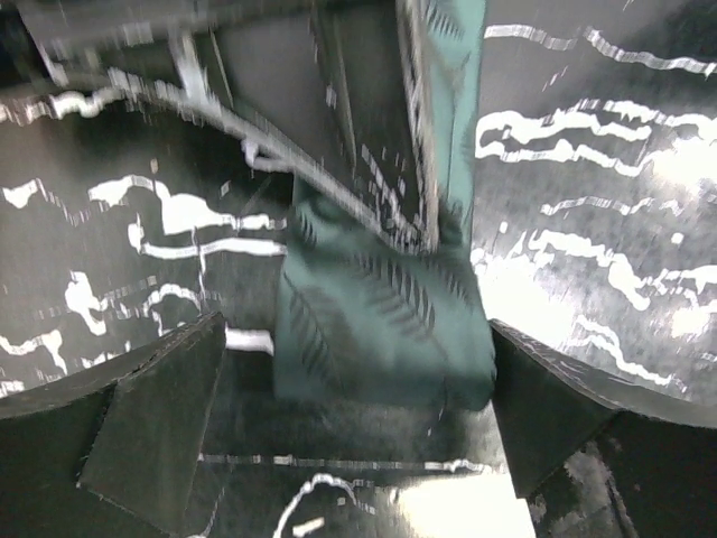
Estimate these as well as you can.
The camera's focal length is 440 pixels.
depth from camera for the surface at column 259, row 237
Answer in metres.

0.169 metres.

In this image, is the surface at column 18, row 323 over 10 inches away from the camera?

Nope.

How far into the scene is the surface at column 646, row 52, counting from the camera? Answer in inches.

7.6 inches.

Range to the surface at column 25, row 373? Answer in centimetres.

15.6 centimetres.

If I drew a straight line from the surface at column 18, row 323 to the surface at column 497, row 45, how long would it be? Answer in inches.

8.7 inches.

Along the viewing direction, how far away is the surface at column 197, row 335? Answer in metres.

0.124 metres.

